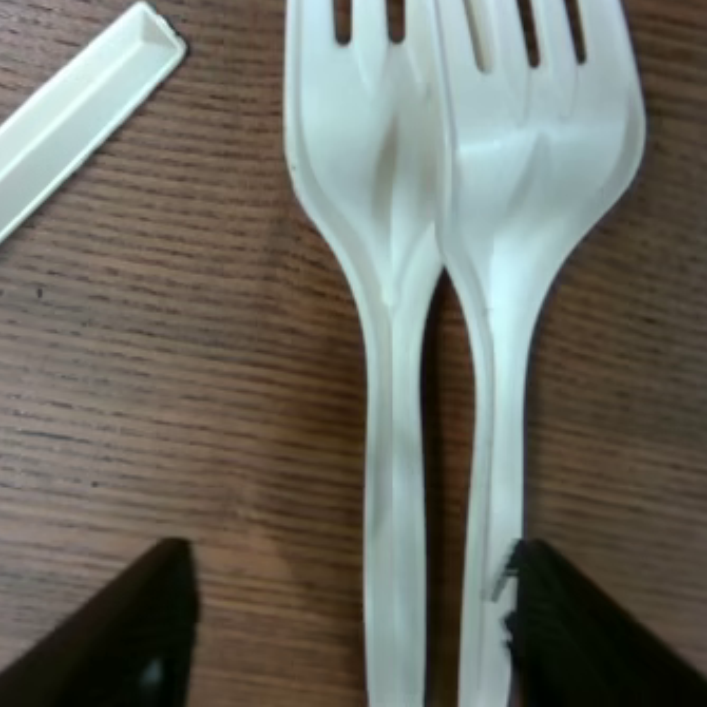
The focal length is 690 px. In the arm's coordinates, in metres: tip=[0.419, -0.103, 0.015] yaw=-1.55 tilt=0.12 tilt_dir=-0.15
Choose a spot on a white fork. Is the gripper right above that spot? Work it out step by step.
White fork: pixel (549, 117)
Where the gripper would land: (352, 478)
Error right in the image ≈ 0.027 m
Error up in the image ≈ 0.059 m
Image right, in the arm's axes = (cos(yaw), sin(yaw)) = (cos(-1.55), sin(-1.55)) = (0.021, -1.000)
Image up, in the arm's axes = (-sin(yaw), cos(yaw)) = (1.000, 0.021)
Move = error right * image right + error up * image up = 0.027 * (0.021, -1.000) + 0.059 * (1.000, 0.021) = (0.060, -0.026) m
Target = tip + move = (0.419, -0.103) + (0.060, -0.026) = (0.479, -0.129) m
Length of the move = sqrt(0.060^2 + (-0.026)^2) = 0.065 m
Lined up (within 0.02 m)? 0.065 >= 0.02, so no
